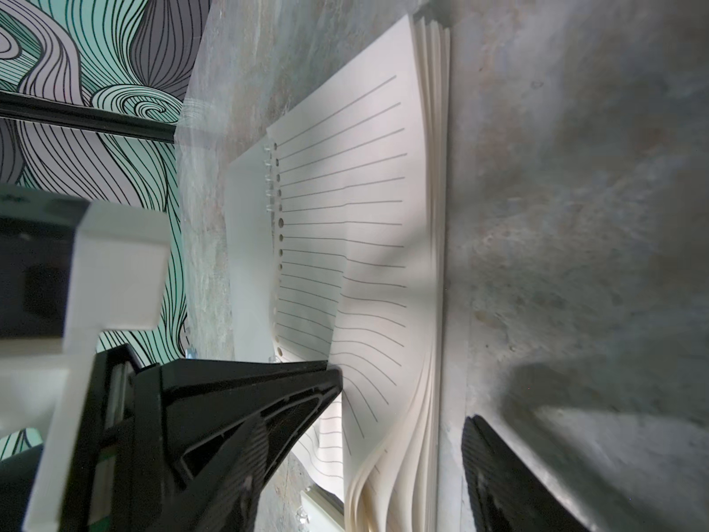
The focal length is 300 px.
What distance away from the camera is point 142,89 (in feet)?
1.806

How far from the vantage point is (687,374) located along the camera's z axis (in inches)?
2.63

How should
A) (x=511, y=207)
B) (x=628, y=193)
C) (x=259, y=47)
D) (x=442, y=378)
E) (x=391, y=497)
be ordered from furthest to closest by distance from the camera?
(x=259, y=47)
(x=391, y=497)
(x=442, y=378)
(x=511, y=207)
(x=628, y=193)

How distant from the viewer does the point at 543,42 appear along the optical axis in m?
0.085

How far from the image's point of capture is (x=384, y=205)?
0.135m

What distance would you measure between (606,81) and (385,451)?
0.150m

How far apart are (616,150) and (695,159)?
0.047 feet

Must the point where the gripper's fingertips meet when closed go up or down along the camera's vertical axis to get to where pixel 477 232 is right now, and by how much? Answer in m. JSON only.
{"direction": "up", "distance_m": 0.061}

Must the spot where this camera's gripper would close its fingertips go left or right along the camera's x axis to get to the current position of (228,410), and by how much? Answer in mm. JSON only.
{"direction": "left", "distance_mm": 55}

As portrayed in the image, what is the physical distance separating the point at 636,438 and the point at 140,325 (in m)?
0.145

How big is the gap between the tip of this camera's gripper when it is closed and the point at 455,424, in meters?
0.042

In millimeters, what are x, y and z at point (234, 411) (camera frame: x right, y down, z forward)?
(-51, 58, 129)

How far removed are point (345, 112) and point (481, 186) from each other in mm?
86

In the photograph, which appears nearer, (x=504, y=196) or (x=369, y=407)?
(x=504, y=196)

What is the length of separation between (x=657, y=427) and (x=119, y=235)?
149 mm

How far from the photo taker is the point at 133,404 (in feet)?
0.425

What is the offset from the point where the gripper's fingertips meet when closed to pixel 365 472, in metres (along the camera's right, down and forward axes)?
(0.004, 0.048, 0.056)

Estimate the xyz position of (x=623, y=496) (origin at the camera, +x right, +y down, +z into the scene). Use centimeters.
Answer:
(6.9, 5.5, 7.7)

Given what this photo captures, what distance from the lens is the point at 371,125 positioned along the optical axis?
139mm

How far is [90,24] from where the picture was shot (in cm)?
42.5

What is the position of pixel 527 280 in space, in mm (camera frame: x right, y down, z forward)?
(53, 4, 92)

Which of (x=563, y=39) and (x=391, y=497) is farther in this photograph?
(x=391, y=497)

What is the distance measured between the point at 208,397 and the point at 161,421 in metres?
0.018

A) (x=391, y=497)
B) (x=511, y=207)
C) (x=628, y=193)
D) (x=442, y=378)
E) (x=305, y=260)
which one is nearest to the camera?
(x=628, y=193)

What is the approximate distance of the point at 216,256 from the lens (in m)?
0.384

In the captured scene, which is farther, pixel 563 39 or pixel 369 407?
pixel 369 407

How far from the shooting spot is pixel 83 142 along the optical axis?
0.590 m
